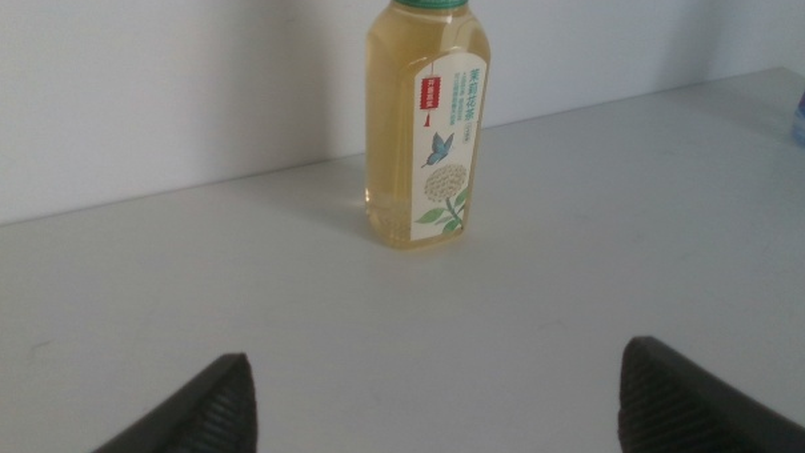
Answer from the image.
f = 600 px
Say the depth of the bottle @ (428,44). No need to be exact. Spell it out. thirty-one centimetres
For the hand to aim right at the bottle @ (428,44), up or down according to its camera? up
